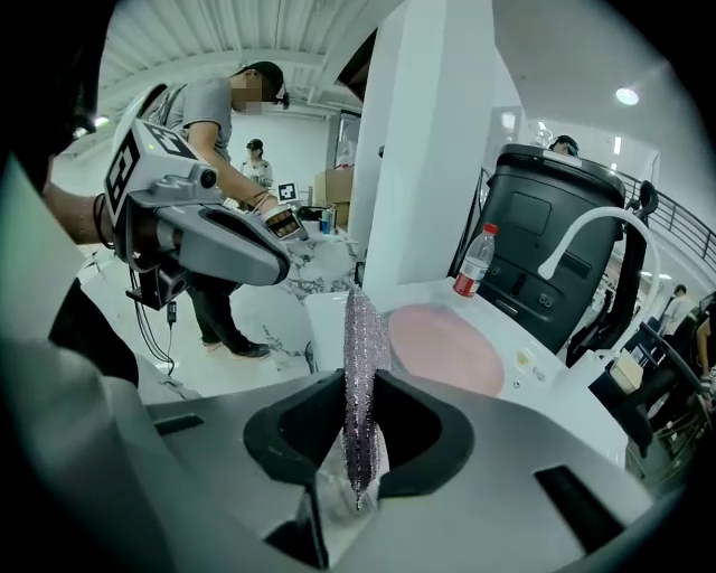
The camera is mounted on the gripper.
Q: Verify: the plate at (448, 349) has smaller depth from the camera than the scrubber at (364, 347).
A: nope
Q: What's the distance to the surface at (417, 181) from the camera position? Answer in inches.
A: ~14.6 inches
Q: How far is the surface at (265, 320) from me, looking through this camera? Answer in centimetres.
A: ~72.9 centimetres
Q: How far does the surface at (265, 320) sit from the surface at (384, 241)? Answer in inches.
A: ~25.2 inches
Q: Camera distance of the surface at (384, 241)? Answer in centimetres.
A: ~54.5 centimetres
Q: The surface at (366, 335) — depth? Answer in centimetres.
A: ~10.9 centimetres
